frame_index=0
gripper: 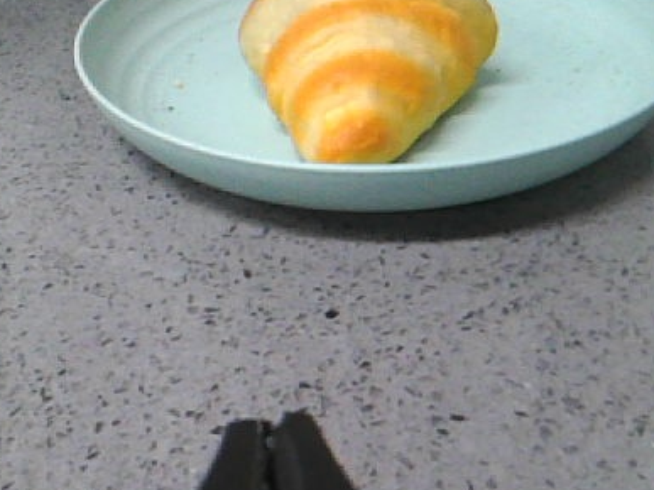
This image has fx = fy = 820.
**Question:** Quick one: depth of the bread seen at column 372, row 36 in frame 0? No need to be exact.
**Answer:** Maybe 24 cm.

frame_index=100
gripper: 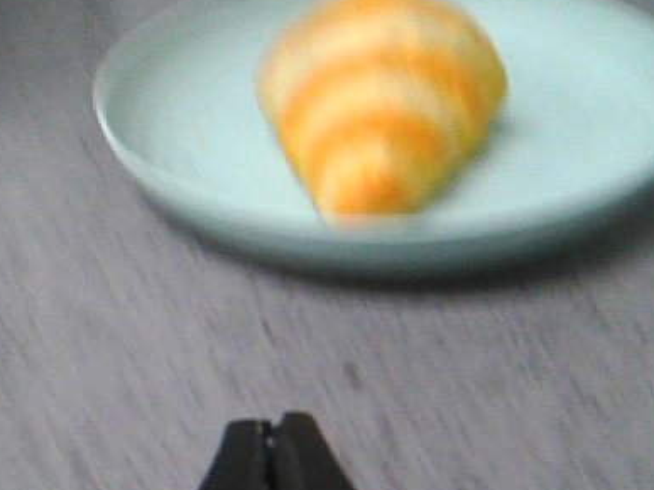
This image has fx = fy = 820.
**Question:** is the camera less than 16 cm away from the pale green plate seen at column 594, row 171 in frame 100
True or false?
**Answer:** False

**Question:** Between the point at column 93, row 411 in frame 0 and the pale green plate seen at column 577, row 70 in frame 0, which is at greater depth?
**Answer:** Looks like the pale green plate seen at column 577, row 70 in frame 0.

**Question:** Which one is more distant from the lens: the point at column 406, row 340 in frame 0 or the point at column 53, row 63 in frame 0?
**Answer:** The point at column 53, row 63 in frame 0, by depth.

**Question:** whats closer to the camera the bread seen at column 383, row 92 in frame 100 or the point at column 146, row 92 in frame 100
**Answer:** The bread seen at column 383, row 92 in frame 100 is nearer.

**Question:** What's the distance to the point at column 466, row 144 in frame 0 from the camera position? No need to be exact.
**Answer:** The depth is 26 cm.

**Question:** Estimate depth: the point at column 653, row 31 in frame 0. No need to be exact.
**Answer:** Depth: 29 cm.

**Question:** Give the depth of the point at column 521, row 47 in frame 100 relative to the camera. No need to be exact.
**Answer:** Its depth is about 35 cm.

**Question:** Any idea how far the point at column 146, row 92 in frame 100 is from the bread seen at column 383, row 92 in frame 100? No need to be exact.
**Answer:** Best guess: 11 cm.

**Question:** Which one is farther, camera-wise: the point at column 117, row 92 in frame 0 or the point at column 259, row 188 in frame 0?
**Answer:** The point at column 117, row 92 in frame 0 is further.

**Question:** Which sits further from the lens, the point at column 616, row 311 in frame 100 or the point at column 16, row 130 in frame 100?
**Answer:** Looks like the point at column 16, row 130 in frame 100.

